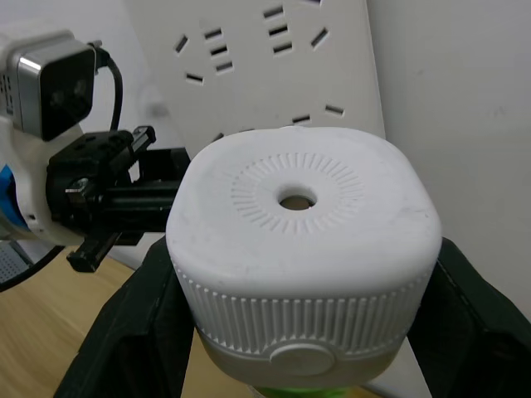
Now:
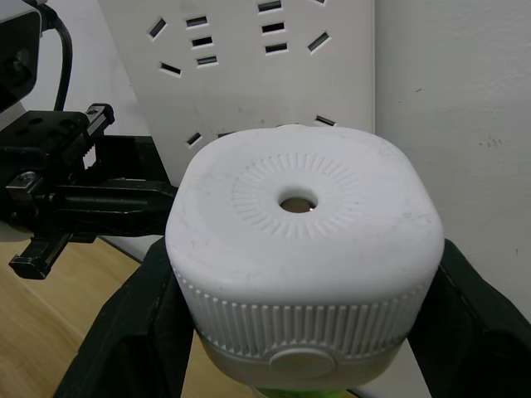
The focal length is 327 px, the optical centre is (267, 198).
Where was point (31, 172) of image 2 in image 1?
[85, 178]
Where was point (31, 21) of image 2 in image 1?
[89, 57]
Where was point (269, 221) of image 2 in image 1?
moved
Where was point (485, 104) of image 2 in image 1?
[487, 93]
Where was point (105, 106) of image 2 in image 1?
[148, 127]
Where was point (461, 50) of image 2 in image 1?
[456, 48]
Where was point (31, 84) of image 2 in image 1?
[87, 110]
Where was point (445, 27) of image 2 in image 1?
[438, 29]
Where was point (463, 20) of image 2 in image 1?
[454, 21]
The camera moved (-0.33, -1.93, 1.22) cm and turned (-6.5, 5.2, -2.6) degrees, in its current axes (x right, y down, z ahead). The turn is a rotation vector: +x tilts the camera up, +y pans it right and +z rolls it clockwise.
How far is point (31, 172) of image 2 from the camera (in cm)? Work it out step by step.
In image 1: (85, 178)
Lens distortion: small
With the camera's turn undone = (85, 178) rotated by (6.5, -5.2, 2.6) degrees = (43, 128)
Parallax in y = 128 − 172 = -44 px
Pixels from centre = 128 − 198 = -70 px
Depth = (focal length × move down − pixels from centre × move ahead) / parallax = (327 × (-1.93) − (-70) × 1.22) / (-44) = (-631.11 − (-85.4)) / (-44) = -545.71 / (-44) = 12.4 cm
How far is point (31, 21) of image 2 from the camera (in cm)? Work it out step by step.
In image 1: (89, 57)
Lens distortion: small
With the camera's turn undone = (89, 57) rotated by (6.5, -5.2, 2.6) degrees = (44, -9)
Parallax in y = -9 − 21 = -30 px
Pixels from centre = -9 − 198 = -207 px
Depth = (focal length × move down − pixels from centre × move ahead) / parallax = (327 × (-1.93) − (-207) × 1.22) / (-30) = (-631.11 − (-252.54)) / (-30) = -378.57 / (-30) = 12.6 cm
